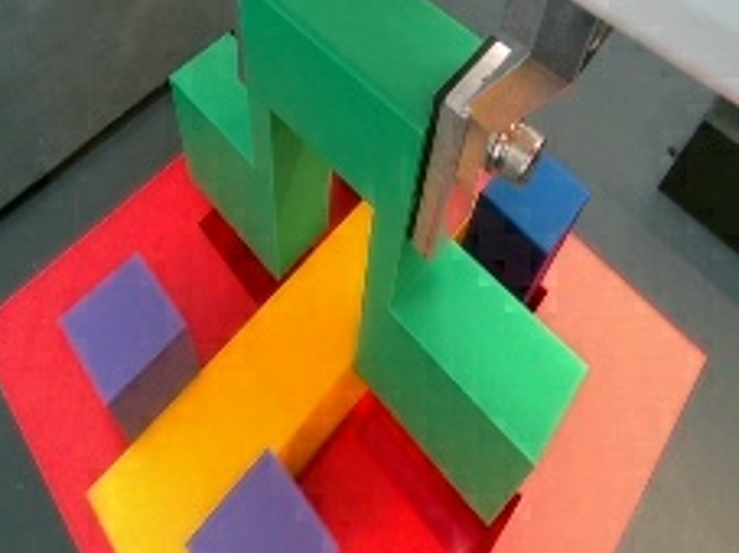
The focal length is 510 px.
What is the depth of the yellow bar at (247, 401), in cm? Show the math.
Actual span ≈ 4.8 cm
Edges: (206, 369), (314, 453)
Span in pixels = sqrt((314 - 206)^2 + (453 - 369)^2) = 137 px
Distance = focal length * actual span / span in pixels = 510 * 4.8 / 137 = 17.9 cm
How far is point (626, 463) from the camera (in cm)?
20.0
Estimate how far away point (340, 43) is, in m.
0.126
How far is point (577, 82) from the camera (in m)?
0.374
